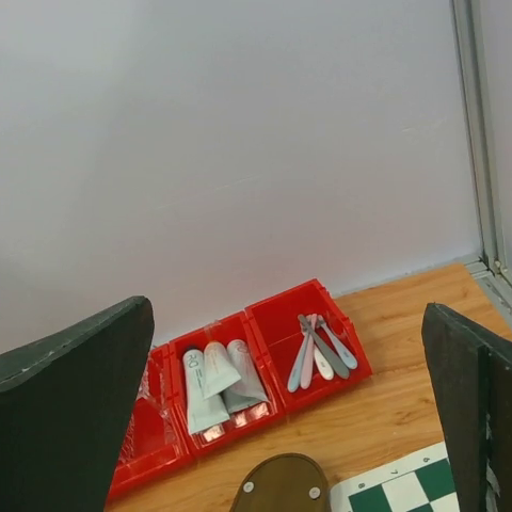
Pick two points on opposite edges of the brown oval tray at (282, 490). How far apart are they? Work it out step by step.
Physical size ≈ 9.5 cm
Opposite edges: (242, 482), (328, 482)
Size in the image = 328 − 242 = 86 px
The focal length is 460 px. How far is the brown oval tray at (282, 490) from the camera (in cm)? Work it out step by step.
Distance = focal length × physical size / size in the image = 460 × 9.5 / 86 = 50.8 cm
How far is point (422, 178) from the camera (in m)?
0.74
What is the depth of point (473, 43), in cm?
62.6
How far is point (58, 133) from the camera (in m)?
0.66
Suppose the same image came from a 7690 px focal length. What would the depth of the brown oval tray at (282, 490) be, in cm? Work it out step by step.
Distance = focal length × physical size / size in the image = 7690 × 9.5 / 86 = 849.5 cm
